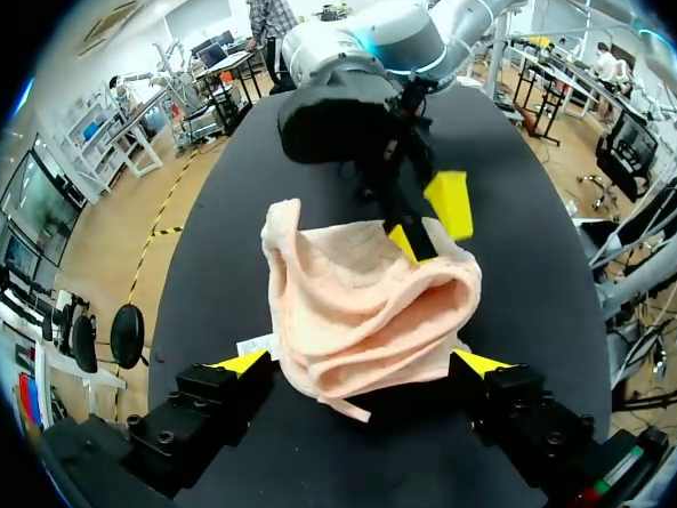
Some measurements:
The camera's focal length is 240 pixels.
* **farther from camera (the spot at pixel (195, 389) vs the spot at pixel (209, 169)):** the spot at pixel (209, 169)
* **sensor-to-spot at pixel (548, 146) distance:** 1501 mm
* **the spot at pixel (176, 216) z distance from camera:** 1465 mm
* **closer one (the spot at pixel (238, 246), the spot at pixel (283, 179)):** the spot at pixel (238, 246)
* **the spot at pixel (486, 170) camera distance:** 332 mm
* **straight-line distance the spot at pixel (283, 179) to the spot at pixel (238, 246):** 132 mm
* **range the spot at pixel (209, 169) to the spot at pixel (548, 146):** 3063 mm
